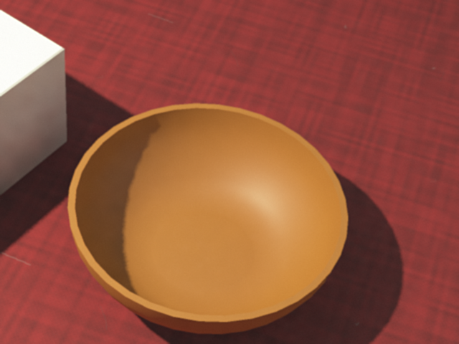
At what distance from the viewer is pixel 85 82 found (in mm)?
560

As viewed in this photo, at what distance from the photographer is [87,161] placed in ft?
1.54

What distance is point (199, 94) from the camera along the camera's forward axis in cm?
56.2

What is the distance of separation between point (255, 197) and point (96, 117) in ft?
0.33

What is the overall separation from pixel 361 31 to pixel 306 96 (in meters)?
0.07

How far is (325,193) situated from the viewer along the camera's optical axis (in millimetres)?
483

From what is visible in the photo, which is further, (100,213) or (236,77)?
(236,77)

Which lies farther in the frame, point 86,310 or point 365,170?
point 365,170

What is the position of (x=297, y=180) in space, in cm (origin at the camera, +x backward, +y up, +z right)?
(-49.8, -0.4, 3.3)

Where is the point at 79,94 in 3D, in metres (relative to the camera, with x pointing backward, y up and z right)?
(-0.554, 0.042, -0.081)

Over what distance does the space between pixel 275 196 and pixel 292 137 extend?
31mm

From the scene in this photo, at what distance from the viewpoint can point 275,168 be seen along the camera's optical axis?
505 mm

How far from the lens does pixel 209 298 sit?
47.0cm

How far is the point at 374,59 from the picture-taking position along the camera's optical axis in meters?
0.60

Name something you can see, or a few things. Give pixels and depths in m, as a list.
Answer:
- bowl (206, 217): 0.501 m

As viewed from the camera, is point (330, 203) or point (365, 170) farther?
point (365, 170)

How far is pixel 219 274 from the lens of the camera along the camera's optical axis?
1.575ft

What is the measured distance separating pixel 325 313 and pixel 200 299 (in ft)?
0.19
